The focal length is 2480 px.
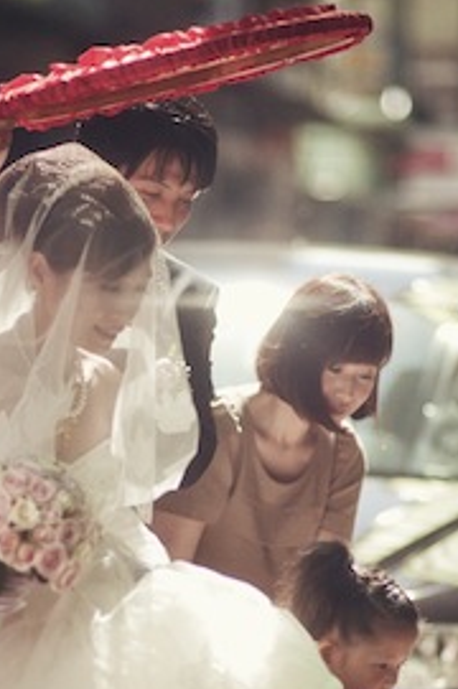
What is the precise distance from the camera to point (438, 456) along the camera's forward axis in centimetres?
734

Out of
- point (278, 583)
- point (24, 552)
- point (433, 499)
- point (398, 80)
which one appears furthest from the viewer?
point (398, 80)

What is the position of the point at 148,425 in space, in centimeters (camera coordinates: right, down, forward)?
(-14, 15, 447)

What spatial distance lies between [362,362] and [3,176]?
969mm

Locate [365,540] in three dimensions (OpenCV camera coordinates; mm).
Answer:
(370, 531, 6727)

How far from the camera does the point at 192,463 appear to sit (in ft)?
16.7

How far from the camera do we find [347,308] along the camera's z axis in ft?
16.7

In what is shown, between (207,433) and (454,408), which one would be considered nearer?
(207,433)

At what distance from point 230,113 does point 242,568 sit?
28501 mm

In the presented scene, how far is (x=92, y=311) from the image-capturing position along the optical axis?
14.3 ft

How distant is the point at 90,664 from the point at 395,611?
2.16 ft

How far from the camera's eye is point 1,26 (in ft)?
72.1

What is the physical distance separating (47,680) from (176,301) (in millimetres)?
1175

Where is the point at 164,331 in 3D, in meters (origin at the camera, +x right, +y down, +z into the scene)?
(-0.12, -0.02, 4.52)

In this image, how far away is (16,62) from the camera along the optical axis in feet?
75.2

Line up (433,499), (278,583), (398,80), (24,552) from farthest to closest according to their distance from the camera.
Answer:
(398,80) > (433,499) > (278,583) > (24,552)

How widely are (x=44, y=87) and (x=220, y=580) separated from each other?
0.91 meters

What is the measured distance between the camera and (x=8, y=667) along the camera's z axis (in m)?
4.15

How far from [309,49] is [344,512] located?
1.16 meters

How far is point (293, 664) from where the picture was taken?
4.10m

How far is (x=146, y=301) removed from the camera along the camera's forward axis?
4449mm

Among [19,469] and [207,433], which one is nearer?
[19,469]
